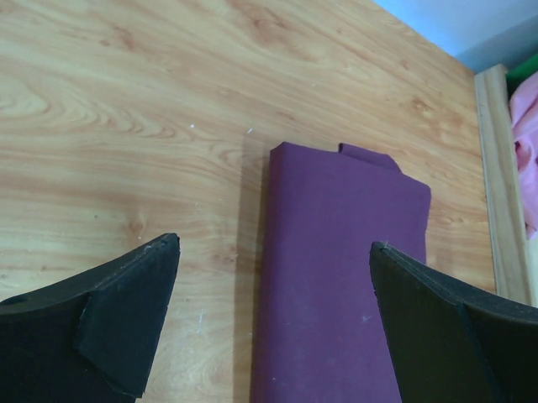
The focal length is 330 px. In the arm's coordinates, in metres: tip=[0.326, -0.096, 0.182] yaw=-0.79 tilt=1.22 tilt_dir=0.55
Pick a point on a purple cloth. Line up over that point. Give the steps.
Purple cloth: at (348, 199)
Going straight down, the gripper lands at: (171, 268)
Offset right in the picture ≈ 0.147 m
Offset up in the picture ≈ 0.071 m
Picture right, in the arm's axes = (cos(yaw), sin(yaw)) = (cos(-0.79), sin(-0.79)) = (0.704, -0.710)
Picture up, in the arm's axes = (-sin(yaw), cos(yaw)) = (0.710, 0.704)
Move = offset right × picture right + offset up × picture up = 0.147 × (0.704, -0.710) + 0.071 × (0.710, 0.704) = (0.154, -0.054) m
New position = tip + move = (0.326, -0.096) + (0.154, -0.054) = (0.480, -0.150) m
Length of the move = √(0.154² + (-0.054)²) = 0.163 m
Lined up already (within 0.02 m)? 0.163 ≥ 0.02, so no
